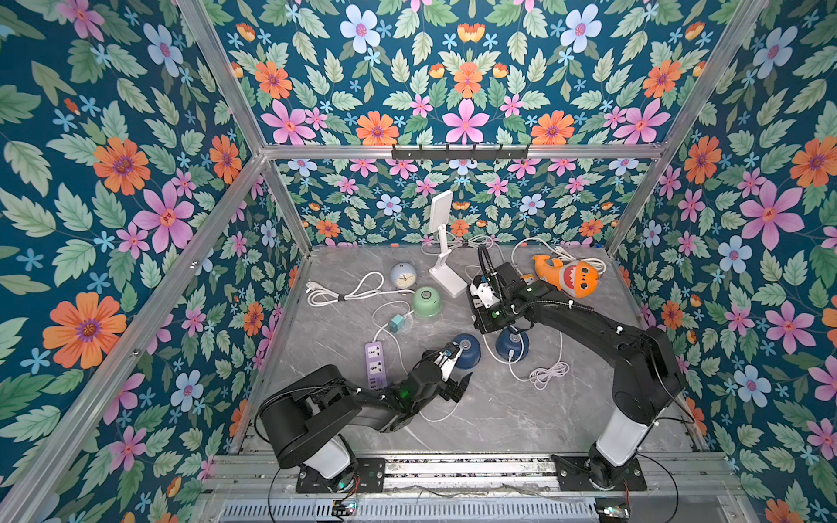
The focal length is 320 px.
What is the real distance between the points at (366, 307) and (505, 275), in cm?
53.6
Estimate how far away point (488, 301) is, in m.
0.809
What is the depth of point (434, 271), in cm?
112.0
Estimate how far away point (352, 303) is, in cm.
107.1
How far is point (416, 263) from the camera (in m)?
1.180
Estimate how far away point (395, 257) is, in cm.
120.9
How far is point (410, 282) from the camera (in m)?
1.071
